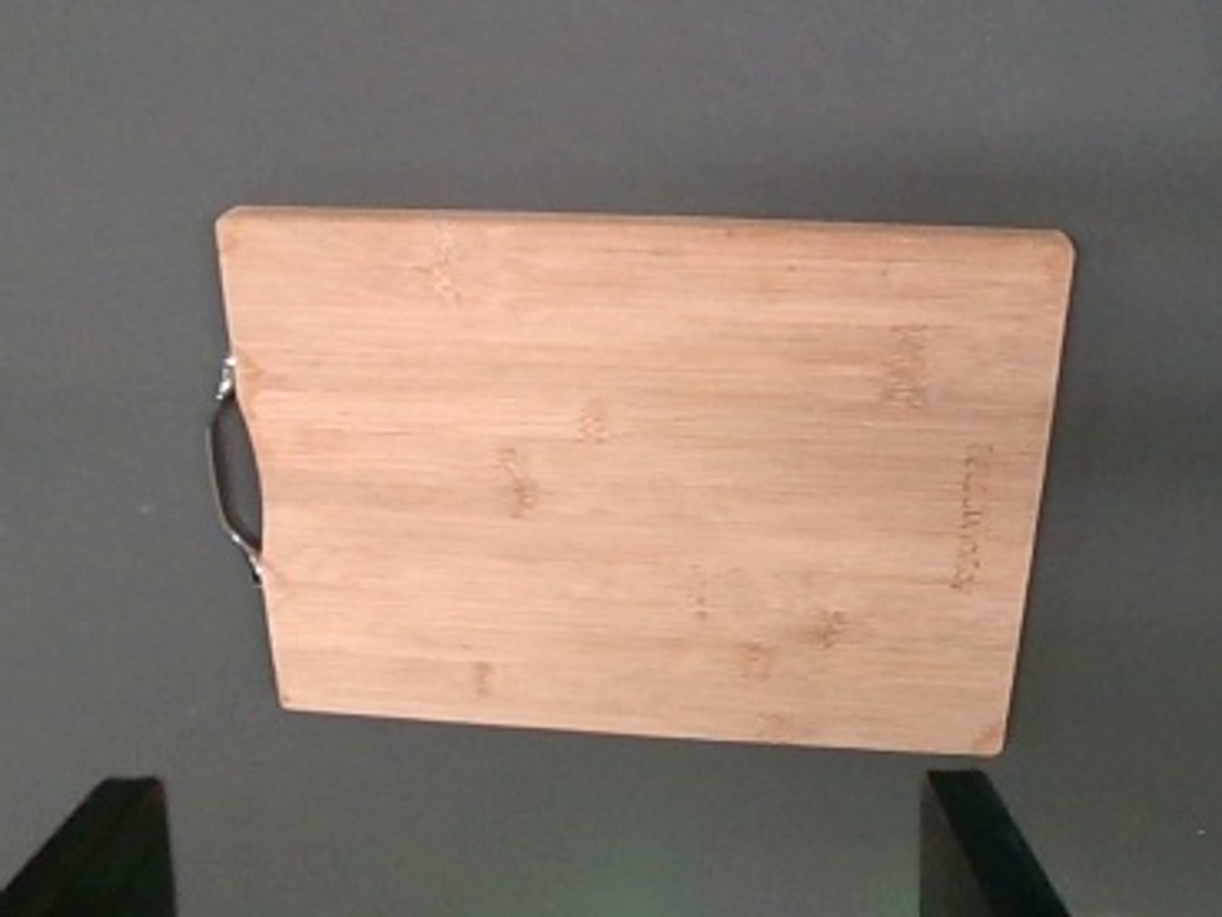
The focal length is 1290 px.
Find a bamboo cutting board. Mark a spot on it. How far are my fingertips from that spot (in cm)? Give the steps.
Where the fingertips would meet: at (550, 856), depth: about 16.4 cm
Bamboo cutting board: at (645, 476), depth: about 53.1 cm
Ahead = object depth - fingertip depth = 53.1 - 16.4 = 36.7 cm
Right of the fingertips: about 1.7 cm
Down from the fingertips: about -1.8 cm
Distance = sqrt(ahead^2 + right^2 + down^2) = sqrt(36.7^2 + 1.7^2 + (-1.8)^2) = 36.8 cm
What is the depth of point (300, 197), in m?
0.513
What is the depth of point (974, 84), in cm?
47.1
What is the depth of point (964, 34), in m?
0.464
